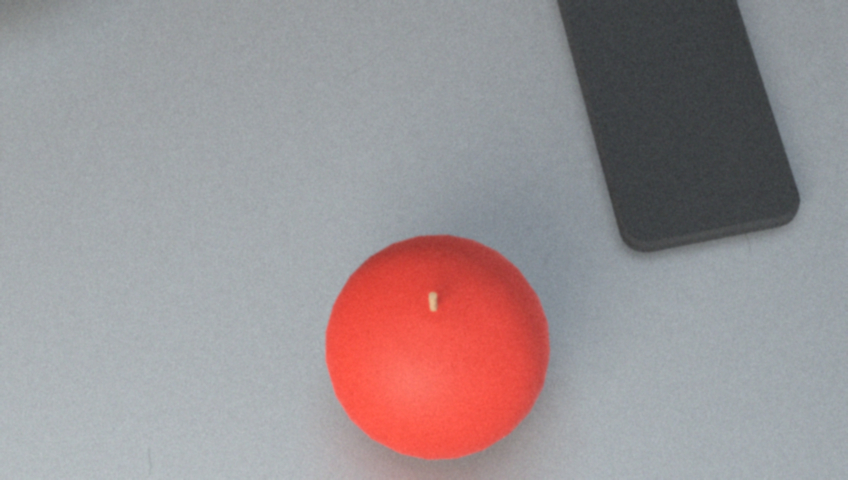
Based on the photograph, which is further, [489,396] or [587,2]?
[587,2]

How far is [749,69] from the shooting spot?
65.1cm

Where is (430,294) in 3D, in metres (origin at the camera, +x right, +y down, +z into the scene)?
(0.002, 0.018, 0.537)

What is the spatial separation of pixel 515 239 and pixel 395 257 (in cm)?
8.5

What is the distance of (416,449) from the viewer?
561 mm

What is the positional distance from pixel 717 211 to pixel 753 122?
0.135 feet

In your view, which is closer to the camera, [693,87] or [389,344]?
[389,344]

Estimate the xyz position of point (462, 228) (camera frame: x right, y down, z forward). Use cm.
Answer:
(1.5, -0.4, 63.7)

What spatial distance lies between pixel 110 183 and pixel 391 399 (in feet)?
0.56

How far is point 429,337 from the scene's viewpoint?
1.781 ft

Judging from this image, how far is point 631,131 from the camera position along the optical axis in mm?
642

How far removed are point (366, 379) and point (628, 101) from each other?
6.74 inches

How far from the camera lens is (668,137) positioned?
64.0 centimetres

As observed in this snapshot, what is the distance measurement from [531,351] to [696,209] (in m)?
0.11

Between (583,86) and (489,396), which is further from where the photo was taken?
(583,86)

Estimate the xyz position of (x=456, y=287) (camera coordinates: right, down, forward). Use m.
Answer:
(0.011, 0.016, 0.550)

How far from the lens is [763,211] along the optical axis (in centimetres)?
62.6

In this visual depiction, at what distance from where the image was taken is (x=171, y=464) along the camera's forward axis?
0.60 metres

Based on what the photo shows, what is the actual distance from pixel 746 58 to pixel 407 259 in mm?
180

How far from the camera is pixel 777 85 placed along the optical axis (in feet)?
2.16

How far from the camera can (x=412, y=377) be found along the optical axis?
0.54m
